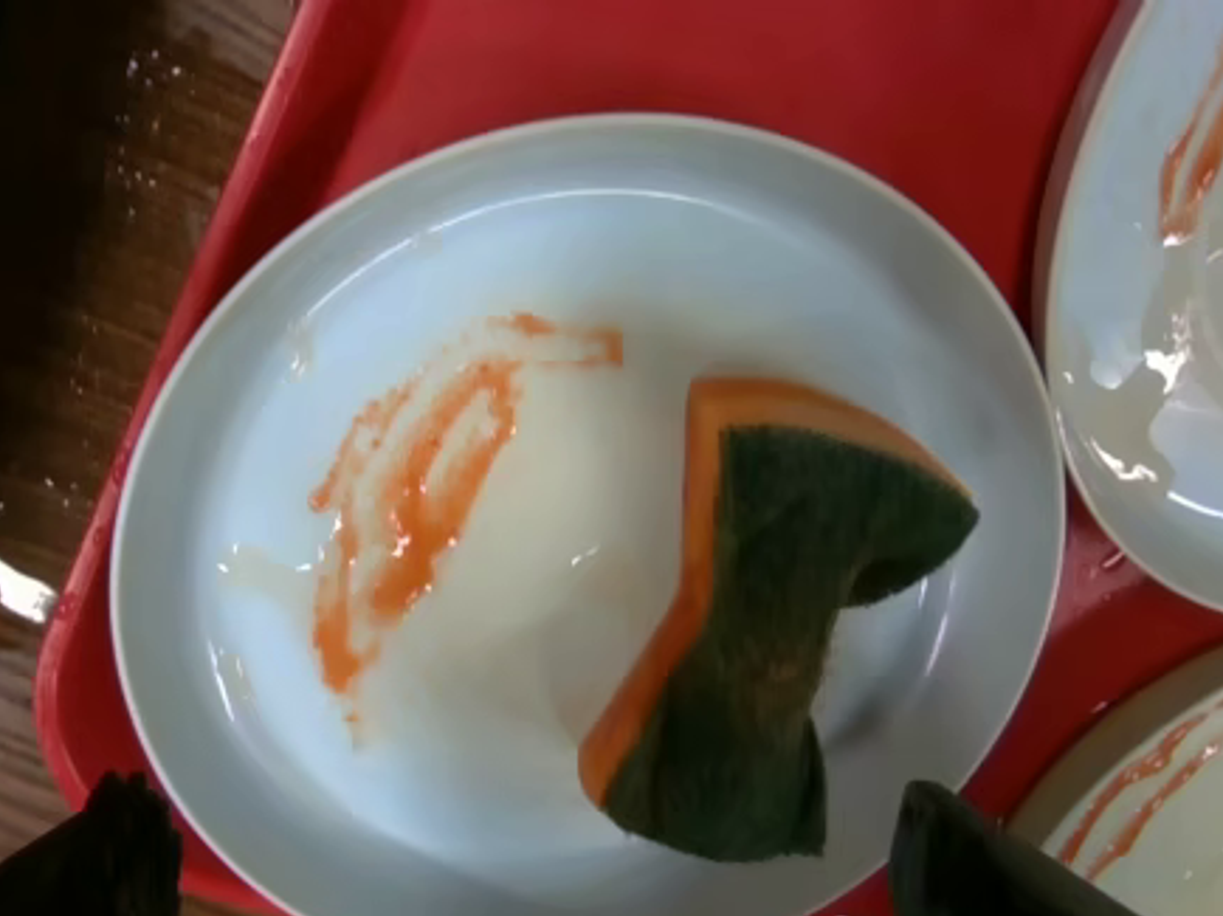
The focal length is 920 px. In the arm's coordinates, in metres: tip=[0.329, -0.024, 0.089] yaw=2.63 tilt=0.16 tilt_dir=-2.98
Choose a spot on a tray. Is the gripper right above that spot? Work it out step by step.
Tray: at (922, 85)
Spot straight below the gripper: (469, 510)
Offset right in the picture ~ 0.083 m
Offset up in the picture ~ 0.080 m
Picture right, in the arm's axes = (cos(yaw), sin(yaw)) = (cos(2.63), sin(2.63)) = (-0.872, 0.490)
Picture up, in the arm's axes = (-sin(yaw), cos(yaw)) = (-0.490, -0.872)
Move = offset right * picture right + offset up * picture up = 0.083 * (-0.872, 0.490) + 0.080 * (-0.490, -0.872) = (-0.112, -0.029) m
Target = tip + move = (0.329, -0.024) + (-0.112, -0.029) = (0.217, -0.053) m
Length of the move = sqrt((-0.112)**2 + (-0.029)**2) = 0.116 m
Lined up (within 0.02 m)? 0.116 >= 0.02, so no
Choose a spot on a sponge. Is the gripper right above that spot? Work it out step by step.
Sponge: at (829, 511)
Spot straight below the gripper: (469, 510)
Offset right in the picture ~ 0.060 m
Offset up in the picture ~ 0.010 m
Picture right, in the arm's axes = (cos(yaw), sin(yaw)) = (cos(2.63), sin(2.63)) = (-0.872, 0.490)
Picture up, in the arm's axes = (-sin(yaw), cos(yaw)) = (-0.490, -0.872)
Move = offset right * picture right + offset up * picture up = 0.060 * (-0.872, 0.490) + 0.010 * (-0.490, -0.872) = (-0.057, 0.021) m
Target = tip + move = (0.329, -0.024) + (-0.057, 0.021) = (0.272, -0.003) m
Length of the move = sqrt((-0.057)**2 + 0.021**2) = 0.061 m
Lined up (within 0.02 m)? 0.061 >= 0.02, so no
